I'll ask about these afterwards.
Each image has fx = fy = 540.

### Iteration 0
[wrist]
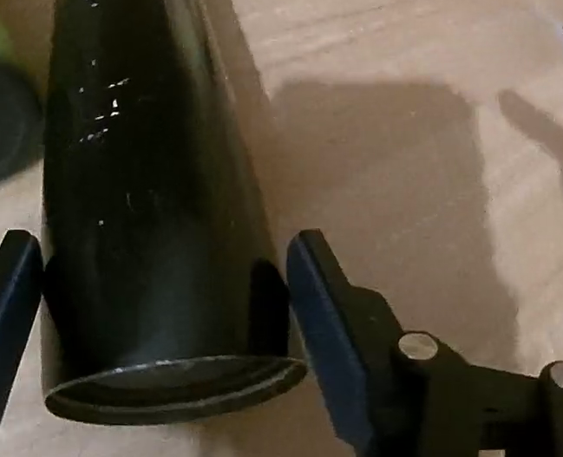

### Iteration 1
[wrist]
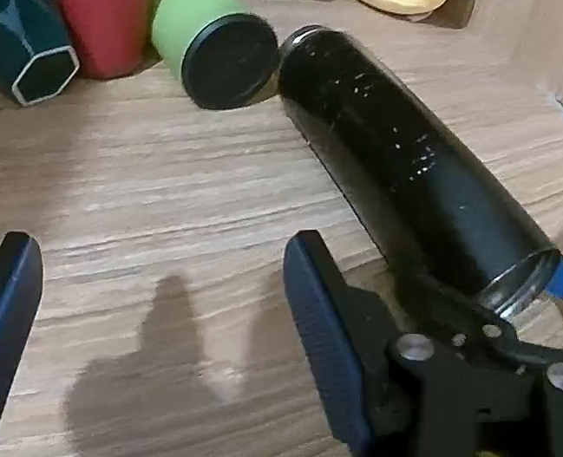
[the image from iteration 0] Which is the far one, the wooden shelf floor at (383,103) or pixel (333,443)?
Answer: I'd go with the wooden shelf floor at (383,103).
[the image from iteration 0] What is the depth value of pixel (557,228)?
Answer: The depth is 22.1 centimetres.
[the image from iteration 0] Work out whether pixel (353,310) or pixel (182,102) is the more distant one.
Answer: Pixel (182,102) is further away.
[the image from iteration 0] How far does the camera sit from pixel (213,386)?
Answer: Roughly 11.8 centimetres.
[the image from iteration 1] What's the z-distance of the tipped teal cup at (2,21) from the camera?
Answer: About 24.5 centimetres.
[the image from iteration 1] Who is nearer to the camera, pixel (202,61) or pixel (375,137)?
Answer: That would be pixel (375,137).
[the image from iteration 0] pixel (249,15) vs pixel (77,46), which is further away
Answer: My answer is pixel (249,15).
